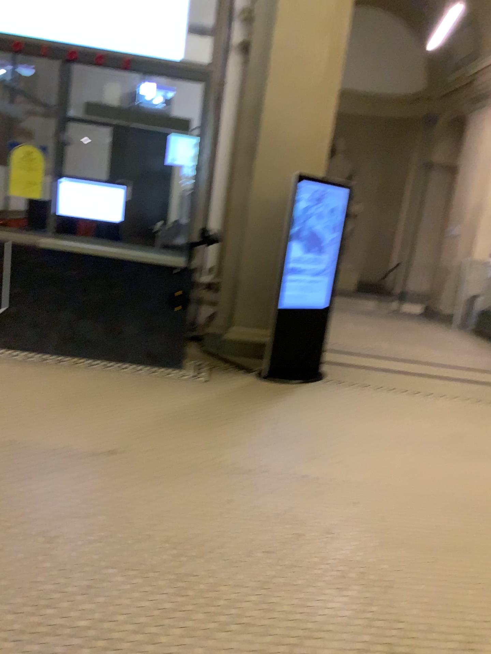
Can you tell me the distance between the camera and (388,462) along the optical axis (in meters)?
3.34

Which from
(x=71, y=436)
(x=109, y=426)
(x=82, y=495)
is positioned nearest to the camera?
(x=82, y=495)

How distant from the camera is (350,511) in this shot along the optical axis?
2.70m

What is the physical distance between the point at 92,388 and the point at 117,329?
2.94ft

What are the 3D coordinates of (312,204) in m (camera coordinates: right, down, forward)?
(0.58, -0.99, 4.64)

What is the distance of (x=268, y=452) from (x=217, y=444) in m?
0.31

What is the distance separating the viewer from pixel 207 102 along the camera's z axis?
174 inches

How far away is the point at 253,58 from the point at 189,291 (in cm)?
201

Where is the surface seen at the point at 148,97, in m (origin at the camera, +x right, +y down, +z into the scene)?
(-0.82, -1.91, 4.64)

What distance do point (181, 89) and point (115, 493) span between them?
347 cm

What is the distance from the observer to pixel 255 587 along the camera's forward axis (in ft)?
6.74

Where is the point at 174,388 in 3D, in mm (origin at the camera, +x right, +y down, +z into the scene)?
(-541, 525, 4148)

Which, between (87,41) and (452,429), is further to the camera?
(87,41)

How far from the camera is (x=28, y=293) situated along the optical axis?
458 centimetres

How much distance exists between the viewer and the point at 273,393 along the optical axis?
4352 mm

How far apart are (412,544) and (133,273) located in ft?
10.1

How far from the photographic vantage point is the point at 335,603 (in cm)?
204

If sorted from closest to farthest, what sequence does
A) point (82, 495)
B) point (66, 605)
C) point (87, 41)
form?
point (66, 605) < point (82, 495) < point (87, 41)

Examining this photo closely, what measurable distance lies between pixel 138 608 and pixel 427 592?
1140mm

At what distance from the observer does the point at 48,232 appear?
455 centimetres

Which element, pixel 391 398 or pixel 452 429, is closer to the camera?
pixel 452 429

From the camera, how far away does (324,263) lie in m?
4.88

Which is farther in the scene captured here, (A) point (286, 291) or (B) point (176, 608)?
(A) point (286, 291)
